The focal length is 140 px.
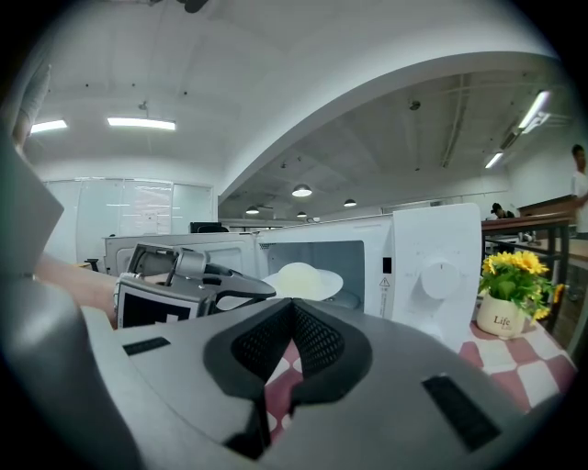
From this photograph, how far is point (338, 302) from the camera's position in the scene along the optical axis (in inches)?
13.47

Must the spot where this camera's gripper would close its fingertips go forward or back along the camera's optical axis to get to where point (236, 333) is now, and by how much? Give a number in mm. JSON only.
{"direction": "back", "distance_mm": 49}

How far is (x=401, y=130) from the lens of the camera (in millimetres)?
2142

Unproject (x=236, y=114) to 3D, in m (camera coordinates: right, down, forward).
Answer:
(-1.180, -2.430, 2.156)

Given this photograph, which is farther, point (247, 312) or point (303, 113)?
point (303, 113)

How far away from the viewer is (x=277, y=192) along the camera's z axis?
17.360 feet

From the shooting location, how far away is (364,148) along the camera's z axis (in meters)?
2.963

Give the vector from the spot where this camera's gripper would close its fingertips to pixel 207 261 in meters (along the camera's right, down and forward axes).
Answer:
(-0.082, -0.026, 0.019)

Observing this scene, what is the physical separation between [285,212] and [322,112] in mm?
5449

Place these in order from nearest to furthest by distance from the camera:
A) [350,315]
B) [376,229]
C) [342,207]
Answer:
[350,315]
[376,229]
[342,207]

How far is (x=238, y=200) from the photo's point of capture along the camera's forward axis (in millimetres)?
5081

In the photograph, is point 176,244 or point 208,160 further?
point 208,160

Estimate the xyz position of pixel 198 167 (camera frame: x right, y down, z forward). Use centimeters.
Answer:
(-227.0, -157.9, 270.3)

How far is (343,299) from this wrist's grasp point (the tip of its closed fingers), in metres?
0.315

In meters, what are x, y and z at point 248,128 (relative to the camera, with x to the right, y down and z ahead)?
(-0.816, -1.869, 2.016)

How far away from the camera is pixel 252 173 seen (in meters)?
2.250

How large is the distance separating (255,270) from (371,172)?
5.056 metres

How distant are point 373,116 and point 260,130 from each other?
2.138 m

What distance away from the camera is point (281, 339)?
0.088 meters

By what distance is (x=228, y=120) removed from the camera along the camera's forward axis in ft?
7.403

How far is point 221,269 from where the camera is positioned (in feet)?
0.534

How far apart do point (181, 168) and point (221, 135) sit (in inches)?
47.17

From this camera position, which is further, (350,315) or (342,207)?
(342,207)

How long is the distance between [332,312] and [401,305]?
0.374 feet

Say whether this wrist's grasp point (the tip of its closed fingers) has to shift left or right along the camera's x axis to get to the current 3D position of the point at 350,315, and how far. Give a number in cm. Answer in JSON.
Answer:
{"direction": "right", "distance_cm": 4.1}

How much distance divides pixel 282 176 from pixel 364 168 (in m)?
2.651

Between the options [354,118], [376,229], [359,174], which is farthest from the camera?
[359,174]
